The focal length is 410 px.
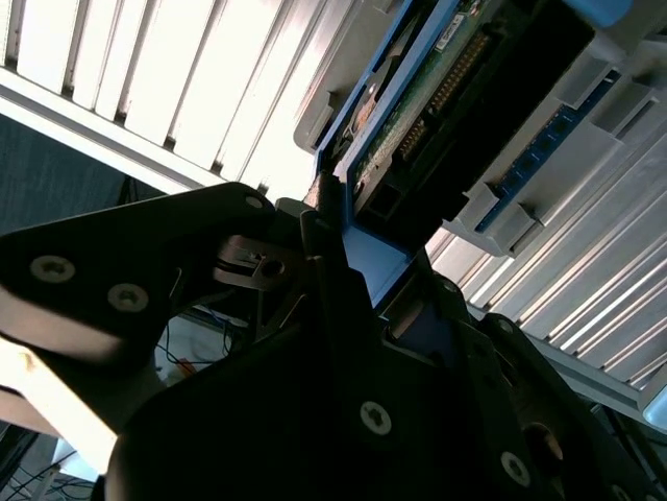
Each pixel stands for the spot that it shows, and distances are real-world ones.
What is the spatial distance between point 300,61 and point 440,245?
0.187 m

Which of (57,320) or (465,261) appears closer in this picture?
(57,320)

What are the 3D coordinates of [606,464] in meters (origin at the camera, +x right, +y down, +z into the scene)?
(0.055, 0.044, 0.083)

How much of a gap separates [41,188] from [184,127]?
1125 millimetres

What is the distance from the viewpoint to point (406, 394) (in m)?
0.076

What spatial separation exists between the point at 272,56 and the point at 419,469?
282mm

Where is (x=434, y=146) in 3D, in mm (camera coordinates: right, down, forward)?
(28, -28, 114)

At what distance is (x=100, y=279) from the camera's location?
0.072 m

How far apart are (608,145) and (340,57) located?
20.8cm

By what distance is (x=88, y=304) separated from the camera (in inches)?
2.62

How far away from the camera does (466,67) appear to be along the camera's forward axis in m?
0.105

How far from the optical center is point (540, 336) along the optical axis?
1.334 ft

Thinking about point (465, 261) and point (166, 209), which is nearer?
point (166, 209)

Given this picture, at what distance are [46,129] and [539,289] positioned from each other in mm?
436

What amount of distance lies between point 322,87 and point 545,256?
0.781 ft

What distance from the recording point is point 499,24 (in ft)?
0.324

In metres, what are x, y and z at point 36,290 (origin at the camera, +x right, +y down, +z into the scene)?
(-0.047, 0.007, 0.064)

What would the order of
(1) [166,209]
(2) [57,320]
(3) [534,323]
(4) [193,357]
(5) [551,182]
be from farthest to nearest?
(4) [193,357]
(3) [534,323]
(5) [551,182]
(1) [166,209]
(2) [57,320]

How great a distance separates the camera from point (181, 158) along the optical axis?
326 millimetres

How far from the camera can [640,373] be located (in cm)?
43.0

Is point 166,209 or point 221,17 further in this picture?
point 221,17

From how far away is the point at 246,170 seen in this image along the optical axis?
0.330 meters

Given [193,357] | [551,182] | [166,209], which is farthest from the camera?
[193,357]
